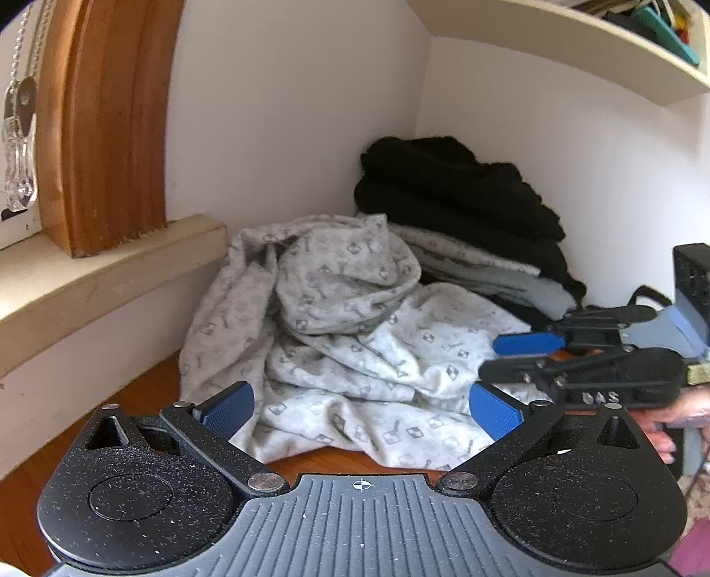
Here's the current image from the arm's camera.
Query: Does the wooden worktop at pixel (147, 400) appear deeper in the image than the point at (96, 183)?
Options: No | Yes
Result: Yes
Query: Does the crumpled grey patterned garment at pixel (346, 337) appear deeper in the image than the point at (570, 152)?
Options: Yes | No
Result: No
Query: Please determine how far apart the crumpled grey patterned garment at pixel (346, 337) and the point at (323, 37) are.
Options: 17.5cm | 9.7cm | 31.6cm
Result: 31.6cm
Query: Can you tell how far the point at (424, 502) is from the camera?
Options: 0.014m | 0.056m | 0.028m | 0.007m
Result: 0.056m
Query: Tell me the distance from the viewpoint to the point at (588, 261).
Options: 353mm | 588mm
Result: 588mm
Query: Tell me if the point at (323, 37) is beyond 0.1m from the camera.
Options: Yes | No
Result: Yes
